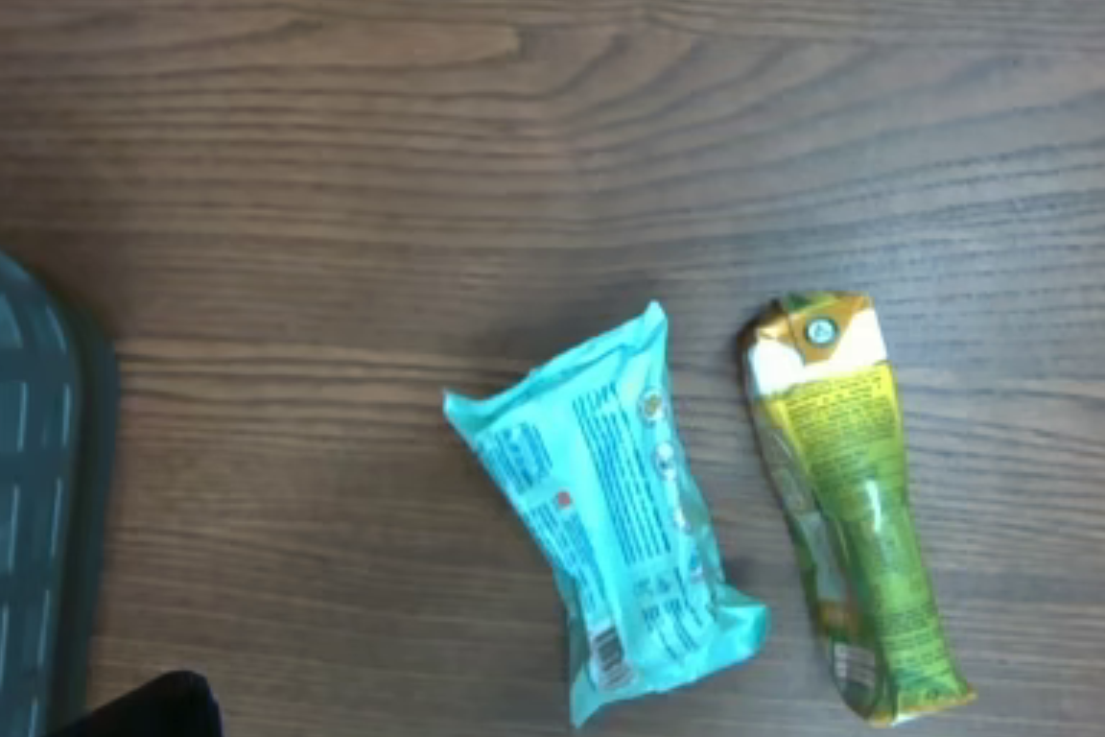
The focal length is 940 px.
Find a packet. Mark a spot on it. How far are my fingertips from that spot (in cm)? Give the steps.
Where the fingertips would meet: at (686, 728), depth: about 9.5 cm
Packet: at (571, 439), depth: about 31.7 cm
Ahead = object depth - fingertip depth = 31.7 - 9.5 = 22.2 cm
Right of the fingertips: about -4.1 cm
Down from the fingertips: about -2.0 cm
Total distance = sqrt(ahead^2 + right^2 + down^2) = sqrt(22.2^2 + (-4.1)^2 + (-2.0)^2) = 22.7 cm
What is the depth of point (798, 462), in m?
0.29
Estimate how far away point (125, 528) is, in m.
0.35
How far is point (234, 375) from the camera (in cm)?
34.7
